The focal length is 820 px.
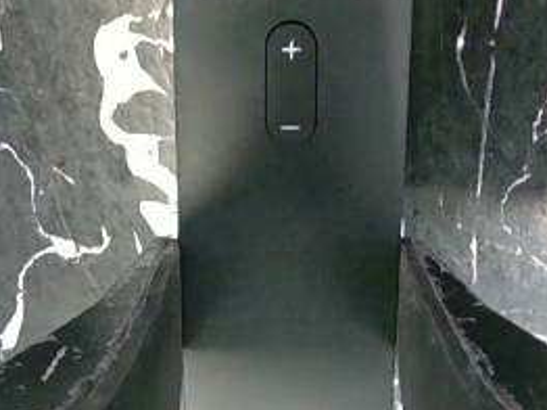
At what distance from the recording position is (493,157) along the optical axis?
0.159 m

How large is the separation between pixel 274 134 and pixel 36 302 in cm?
10.0

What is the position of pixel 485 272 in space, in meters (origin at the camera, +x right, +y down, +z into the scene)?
(0.045, 0.014, 0.171)

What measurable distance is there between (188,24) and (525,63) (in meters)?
0.064

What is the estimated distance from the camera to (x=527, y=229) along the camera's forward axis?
164mm

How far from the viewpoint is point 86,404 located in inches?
3.16

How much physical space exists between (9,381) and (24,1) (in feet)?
0.345

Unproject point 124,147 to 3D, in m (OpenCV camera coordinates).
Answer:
(-0.032, -0.013, 0.180)

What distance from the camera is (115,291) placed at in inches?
4.68

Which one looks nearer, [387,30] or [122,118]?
[387,30]

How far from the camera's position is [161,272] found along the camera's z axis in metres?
0.127

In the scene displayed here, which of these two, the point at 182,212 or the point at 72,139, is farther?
the point at 72,139

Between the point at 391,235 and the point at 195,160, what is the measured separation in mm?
35

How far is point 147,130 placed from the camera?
176 mm

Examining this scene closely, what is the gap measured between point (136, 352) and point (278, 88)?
52mm

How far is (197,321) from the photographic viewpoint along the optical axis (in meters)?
0.145

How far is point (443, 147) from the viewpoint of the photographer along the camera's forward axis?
16.1cm

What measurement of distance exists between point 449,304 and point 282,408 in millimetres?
52

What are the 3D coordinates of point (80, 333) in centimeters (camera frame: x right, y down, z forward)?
(-2.4, 1.6, 10.2)

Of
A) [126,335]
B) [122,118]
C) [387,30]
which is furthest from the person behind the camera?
[122,118]

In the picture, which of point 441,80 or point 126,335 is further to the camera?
point 441,80

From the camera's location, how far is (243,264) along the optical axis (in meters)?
0.141

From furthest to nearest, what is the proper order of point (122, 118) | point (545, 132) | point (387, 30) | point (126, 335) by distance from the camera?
point (122, 118)
point (545, 132)
point (387, 30)
point (126, 335)
